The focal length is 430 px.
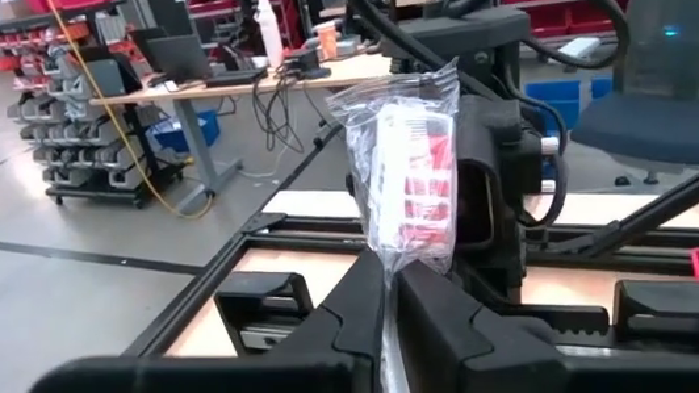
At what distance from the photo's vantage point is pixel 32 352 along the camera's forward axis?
1796 mm

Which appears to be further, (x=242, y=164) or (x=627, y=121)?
(x=242, y=164)

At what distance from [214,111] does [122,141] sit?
1222 mm

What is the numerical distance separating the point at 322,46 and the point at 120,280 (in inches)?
61.69

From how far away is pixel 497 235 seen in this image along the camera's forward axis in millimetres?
164

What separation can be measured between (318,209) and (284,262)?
5.25 inches

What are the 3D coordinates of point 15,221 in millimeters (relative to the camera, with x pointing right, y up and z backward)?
(-2340, -175, -2946)

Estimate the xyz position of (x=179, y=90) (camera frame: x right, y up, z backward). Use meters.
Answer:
(-0.863, 0.539, -2.158)

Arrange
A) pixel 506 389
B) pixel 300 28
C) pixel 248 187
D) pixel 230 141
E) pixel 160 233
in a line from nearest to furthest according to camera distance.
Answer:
pixel 506 389 → pixel 160 233 → pixel 248 187 → pixel 230 141 → pixel 300 28

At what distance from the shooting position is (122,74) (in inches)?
88.56

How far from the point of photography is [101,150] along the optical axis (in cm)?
264.8

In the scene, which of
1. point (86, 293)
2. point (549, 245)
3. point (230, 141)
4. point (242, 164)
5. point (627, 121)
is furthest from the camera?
point (230, 141)

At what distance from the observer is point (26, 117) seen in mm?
2712

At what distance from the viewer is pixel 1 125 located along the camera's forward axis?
14.667 ft

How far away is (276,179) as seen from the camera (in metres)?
2.842

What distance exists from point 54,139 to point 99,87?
0.740 meters

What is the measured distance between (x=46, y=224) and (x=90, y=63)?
4.205ft

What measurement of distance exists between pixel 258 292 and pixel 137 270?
7.623 feet

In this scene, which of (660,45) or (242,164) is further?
(242,164)

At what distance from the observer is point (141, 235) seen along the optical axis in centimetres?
249.7

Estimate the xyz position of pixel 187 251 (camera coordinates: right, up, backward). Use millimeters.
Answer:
(-870, -296, -2274)

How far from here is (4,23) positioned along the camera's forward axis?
2389mm

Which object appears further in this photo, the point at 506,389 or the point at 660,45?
the point at 660,45
